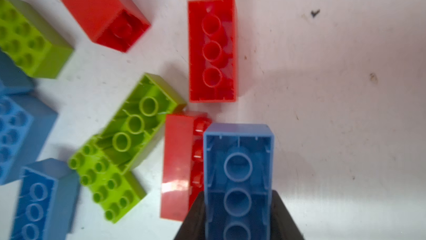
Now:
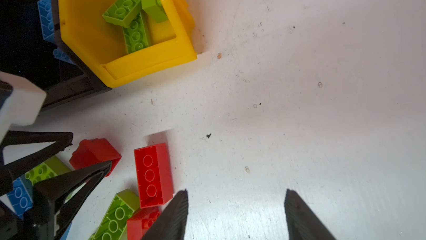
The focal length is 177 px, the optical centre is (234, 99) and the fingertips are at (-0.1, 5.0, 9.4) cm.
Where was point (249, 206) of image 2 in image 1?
[363, 134]
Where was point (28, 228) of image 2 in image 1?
out of view
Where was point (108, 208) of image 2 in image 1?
[128, 95]
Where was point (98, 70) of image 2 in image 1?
out of view
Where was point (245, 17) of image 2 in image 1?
out of view
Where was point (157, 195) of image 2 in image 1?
[222, 86]
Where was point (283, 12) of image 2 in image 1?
out of view
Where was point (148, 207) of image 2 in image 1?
[202, 102]
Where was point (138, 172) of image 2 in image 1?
[191, 43]
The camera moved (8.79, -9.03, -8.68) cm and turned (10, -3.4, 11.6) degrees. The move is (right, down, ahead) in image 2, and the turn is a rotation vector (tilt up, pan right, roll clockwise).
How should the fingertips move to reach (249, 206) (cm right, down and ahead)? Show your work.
Same point in image 1: (363, 134)
Lens distortion: small
Corrected for the turn = (363, 134) rotated by (-10, 3.4, -11.6) degrees = (394, 139)
Shift in x = 394 − 249 = 145 px
Pixels from centre = 394 − 234 = 160 px
Depth = (focal length × move right − pixels from centre × move ahead) ÷ shift = (177 × 8.79 − 160 × (-8.68)) ÷ 145 = (1555.83 − (-1388.8)) ÷ 145 = 2944.63 ÷ 145 = 20.3 cm
Right of the camera ≈ 1.7 cm
Down from the camera ≈ 11.4 cm
From the fingertips = (right, down, depth) − fingertips = (1.7, 11.4, 20.3) − (-0.1, 5.0, 9.4) = (1.8, 6.4, 10.9) cm
Between the fingers? no
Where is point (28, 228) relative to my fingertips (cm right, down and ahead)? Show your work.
Same point in image 1: out of view, so can't triangulate
Depth ≈ 14.5 cm
Right of the camera ≈ -16.9 cm
Down from the camera ≈ 9.9 cm
From the fingertips = (right, down, depth) − fingertips = (-16.9, 9.9, 14.5) − (-0.1, 5.0, 9.4) = (-16.8, 4.9, 5.1) cm
Between the fingers? no
